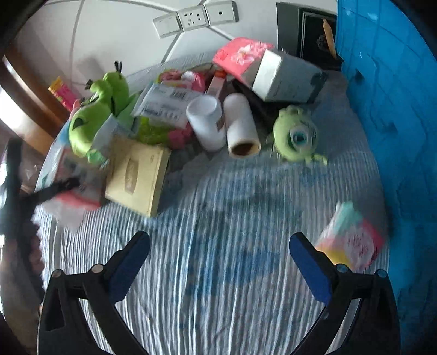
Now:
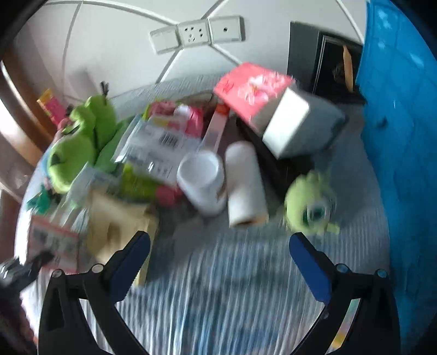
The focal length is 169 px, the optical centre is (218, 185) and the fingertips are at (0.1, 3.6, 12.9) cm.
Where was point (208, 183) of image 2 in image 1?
[209, 112]
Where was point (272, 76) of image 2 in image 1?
[257, 44]
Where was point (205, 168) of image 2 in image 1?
[207, 104]
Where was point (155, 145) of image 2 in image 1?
[167, 99]
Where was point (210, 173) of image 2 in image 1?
[210, 107]
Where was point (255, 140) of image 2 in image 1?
[247, 93]
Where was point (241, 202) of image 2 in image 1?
[236, 130]
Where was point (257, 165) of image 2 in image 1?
[248, 108]
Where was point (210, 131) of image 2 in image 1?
[211, 88]
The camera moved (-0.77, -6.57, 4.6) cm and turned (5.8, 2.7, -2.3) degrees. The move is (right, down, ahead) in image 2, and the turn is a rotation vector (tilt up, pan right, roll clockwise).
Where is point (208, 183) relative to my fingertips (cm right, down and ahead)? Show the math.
In image 1: (209, 112)
Lens distortion: too large to triangulate
Depth by eye ≈ 15.3 cm
Right of the camera = (x − centre x) × depth ÷ focal length = (208 − 218) × 15.3 ÷ 169 = -0.9 cm
Down from the camera = (y − centre y) × depth ÷ focal length = (183 − 185) × 15.3 ÷ 169 = -0.2 cm
Offset = (right, down, depth) − fingertips = (-0.9, -0.2, 15.3) − (0.1, 3.6, 12.9) = (-1.0, -3.8, 2.4) cm
If I closed now, would that point be between the fingertips? no
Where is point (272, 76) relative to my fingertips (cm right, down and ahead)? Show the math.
In image 1: (257, 44)
Lens distortion: too large to triangulate
Depth by eye ≈ 18.0 cm
Right of the camera ≈ 7.1 cm
Down from the camera ≈ -14.3 cm
Offset = (right, down, depth) − fingertips = (7.1, -14.3, 18.0) − (0.1, 3.6, 12.9) = (7.0, -17.9, 5.1) cm
If I closed now, would that point be between the fingertips? no
